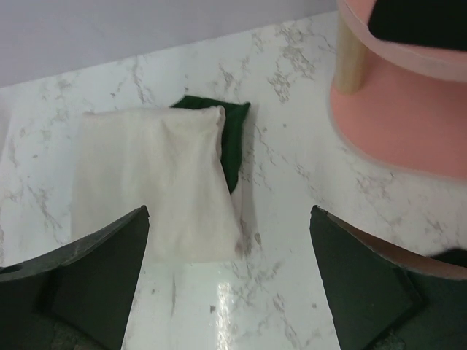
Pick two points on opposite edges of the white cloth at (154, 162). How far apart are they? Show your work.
Physical size ≈ 18.9 cm
Edges: (153, 109), (156, 259)
Size in the image = √((156 − 153)² + (259 − 109)²) = 150 px
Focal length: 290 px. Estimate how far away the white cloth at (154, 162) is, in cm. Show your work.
Depth = focal length × physical size / size in the image = 290 × 18.9 / 150 = 36.5 cm
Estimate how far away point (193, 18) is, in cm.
42.3
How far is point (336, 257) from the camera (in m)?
0.113
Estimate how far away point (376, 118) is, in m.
0.318
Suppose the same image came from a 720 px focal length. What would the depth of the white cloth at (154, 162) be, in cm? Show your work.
Depth = focal length × physical size / size in the image = 720 × 18.9 / 150 = 90.7 cm
